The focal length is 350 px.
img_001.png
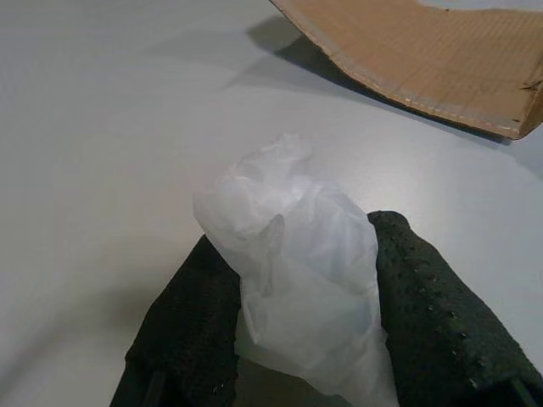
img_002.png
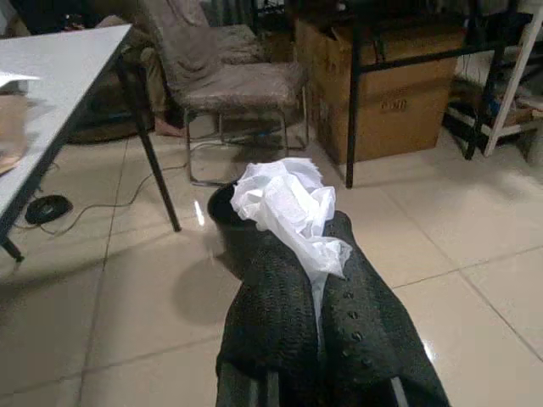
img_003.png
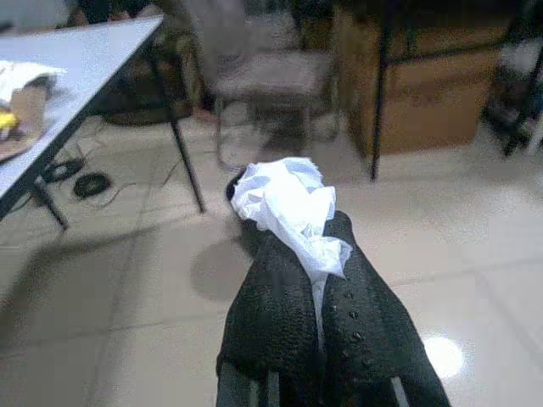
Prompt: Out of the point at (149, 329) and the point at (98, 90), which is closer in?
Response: point at (98, 90)

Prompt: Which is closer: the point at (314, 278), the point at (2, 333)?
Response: point at (314, 278)

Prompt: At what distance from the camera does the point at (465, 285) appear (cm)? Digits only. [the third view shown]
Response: 97.1

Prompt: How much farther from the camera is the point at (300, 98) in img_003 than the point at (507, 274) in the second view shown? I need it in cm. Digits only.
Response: 18.8

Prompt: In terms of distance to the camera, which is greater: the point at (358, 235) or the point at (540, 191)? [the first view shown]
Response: point at (540, 191)

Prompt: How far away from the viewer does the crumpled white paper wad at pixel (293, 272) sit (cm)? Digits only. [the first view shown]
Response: 6.5

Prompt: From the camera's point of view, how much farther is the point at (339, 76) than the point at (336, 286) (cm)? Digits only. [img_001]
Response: 14.5

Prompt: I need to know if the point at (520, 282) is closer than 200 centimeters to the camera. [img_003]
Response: Yes.

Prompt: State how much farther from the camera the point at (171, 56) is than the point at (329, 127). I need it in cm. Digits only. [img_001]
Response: 5.9

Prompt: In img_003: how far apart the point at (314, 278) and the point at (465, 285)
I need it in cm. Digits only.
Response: 107.6

